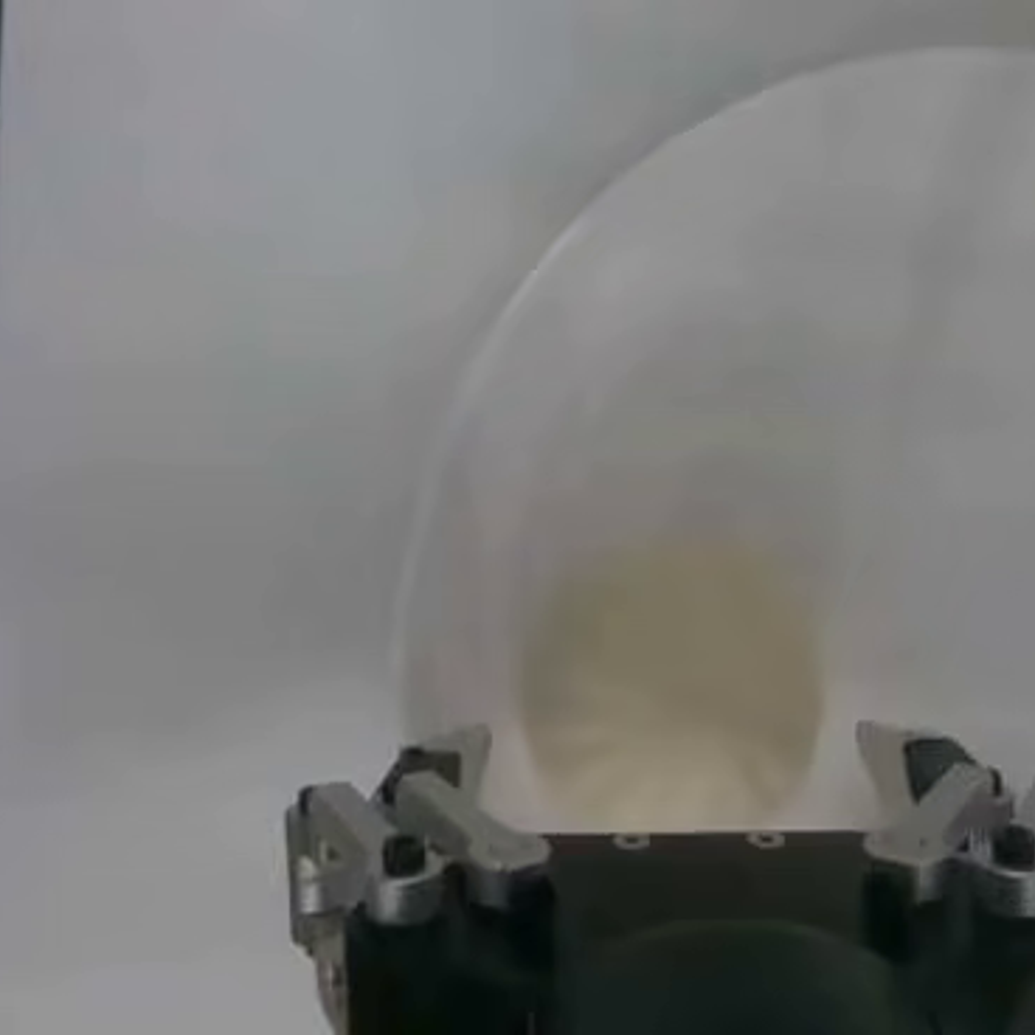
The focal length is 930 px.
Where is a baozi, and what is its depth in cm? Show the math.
Pixel: (670, 676)
Opposite edges: (521, 682), (822, 682)
Size in the image = 822 − 521 = 301 px
True size ≈ 8.2 cm
Depth = focal length × true size / size in the image = 930 × 8.2 / 301 = 25.3 cm
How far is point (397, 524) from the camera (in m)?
0.238
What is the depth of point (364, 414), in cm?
23.6
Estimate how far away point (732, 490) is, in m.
0.248
